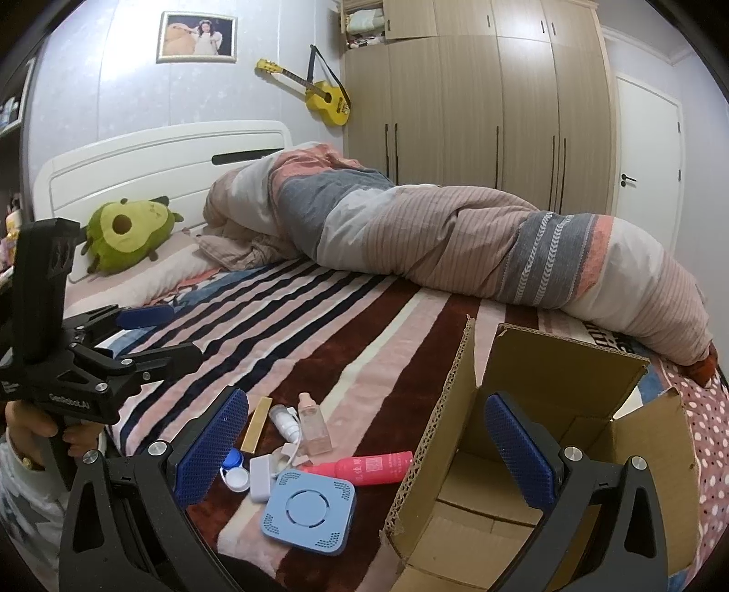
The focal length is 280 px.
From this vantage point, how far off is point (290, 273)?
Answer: Around 30.8 inches.
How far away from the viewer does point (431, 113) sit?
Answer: Around 64.5 inches.
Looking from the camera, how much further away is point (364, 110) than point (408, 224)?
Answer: Around 50.2 inches.
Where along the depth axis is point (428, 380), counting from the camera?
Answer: Around 14.9 inches.
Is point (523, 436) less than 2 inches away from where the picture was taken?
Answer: Nope.
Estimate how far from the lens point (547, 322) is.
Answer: Around 19.3 inches.
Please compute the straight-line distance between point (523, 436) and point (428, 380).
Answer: Around 12.1 inches.
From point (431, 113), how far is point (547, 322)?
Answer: Around 73.5 inches.
